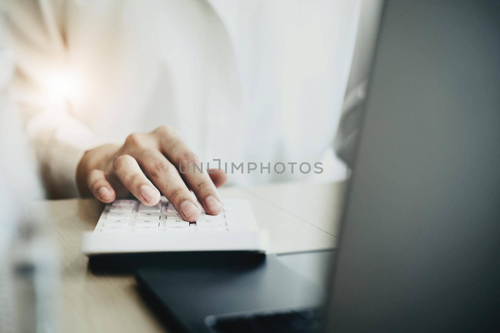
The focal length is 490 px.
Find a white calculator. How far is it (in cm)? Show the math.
Location: (173, 229)
Opposite edges: (84, 232), (266, 231)
Size in the image = sqrt((266 - 84)^2 + (232 - 231)^2) = 182 px
True size: about 15.0 cm
Distance from the camera = focal length * true size / size in the image = 490 * 15.0 / 182 = 40.4 cm
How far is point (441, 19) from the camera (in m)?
0.239
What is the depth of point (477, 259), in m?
0.251
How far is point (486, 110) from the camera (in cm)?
24.4
